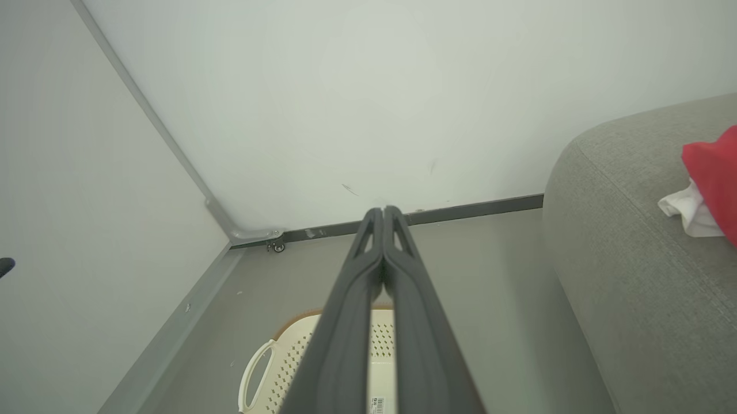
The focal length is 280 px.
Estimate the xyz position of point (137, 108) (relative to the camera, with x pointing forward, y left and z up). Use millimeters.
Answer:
(816, 671, 284)

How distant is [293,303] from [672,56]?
106.5cm

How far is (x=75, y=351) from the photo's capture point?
1.923 feet

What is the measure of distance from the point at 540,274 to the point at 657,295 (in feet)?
1.430

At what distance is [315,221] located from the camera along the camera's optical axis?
1.013m

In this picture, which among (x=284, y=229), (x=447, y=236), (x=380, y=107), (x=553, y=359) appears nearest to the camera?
(x=553, y=359)

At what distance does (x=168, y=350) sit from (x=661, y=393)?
103.7 cm

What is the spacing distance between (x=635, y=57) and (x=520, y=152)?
11.41 inches

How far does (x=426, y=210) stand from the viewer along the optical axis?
0.899 metres

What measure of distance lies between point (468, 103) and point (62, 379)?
1.081 m

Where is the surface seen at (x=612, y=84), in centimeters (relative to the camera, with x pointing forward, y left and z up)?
(60.7, -54.0, 26.5)

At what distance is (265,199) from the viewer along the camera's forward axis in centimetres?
99.3

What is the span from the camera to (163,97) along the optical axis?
829mm

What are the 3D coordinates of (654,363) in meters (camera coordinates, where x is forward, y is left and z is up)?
(0.244, -0.261, -0.144)

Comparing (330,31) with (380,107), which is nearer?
(330,31)

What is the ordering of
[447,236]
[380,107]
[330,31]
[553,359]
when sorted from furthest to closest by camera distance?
[447,236], [380,107], [330,31], [553,359]

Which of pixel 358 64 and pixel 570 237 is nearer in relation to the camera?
pixel 570 237

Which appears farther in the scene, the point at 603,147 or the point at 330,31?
the point at 330,31

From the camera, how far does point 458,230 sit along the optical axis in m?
0.849

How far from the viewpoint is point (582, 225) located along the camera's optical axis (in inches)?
14.85

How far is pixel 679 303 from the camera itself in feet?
0.742

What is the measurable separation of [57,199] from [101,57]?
0.411 meters

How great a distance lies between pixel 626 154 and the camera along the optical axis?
0.344m
